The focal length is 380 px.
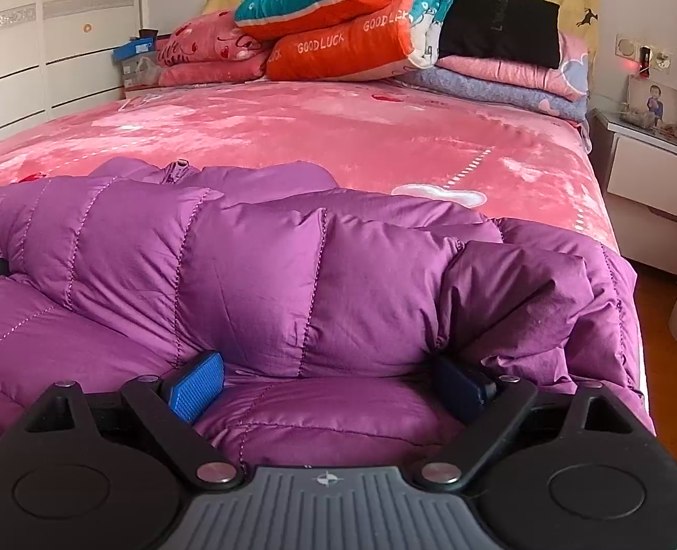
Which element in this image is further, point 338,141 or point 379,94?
point 379,94

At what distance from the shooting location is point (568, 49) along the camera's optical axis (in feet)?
2.740

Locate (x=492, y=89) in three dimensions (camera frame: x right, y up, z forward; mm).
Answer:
(431, 524, 925)

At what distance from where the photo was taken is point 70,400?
0.070 meters

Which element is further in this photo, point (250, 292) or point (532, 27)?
point (532, 27)

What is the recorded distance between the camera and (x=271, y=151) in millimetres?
450

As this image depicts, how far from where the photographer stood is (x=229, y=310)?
13.8 cm

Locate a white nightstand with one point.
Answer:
(673, 184)

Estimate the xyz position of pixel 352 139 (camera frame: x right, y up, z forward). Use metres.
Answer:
(0.019, 0.190, 0.515)

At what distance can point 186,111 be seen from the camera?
69.9cm

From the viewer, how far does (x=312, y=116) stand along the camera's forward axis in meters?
0.635

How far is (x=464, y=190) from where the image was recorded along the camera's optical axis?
364 mm

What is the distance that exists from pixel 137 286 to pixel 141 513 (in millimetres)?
114

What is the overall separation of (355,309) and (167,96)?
126.2 centimetres

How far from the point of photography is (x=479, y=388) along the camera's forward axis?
9.7 cm

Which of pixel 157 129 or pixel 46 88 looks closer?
pixel 157 129

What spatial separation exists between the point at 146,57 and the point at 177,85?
0.719 m

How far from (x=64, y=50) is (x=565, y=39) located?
2.542 metres
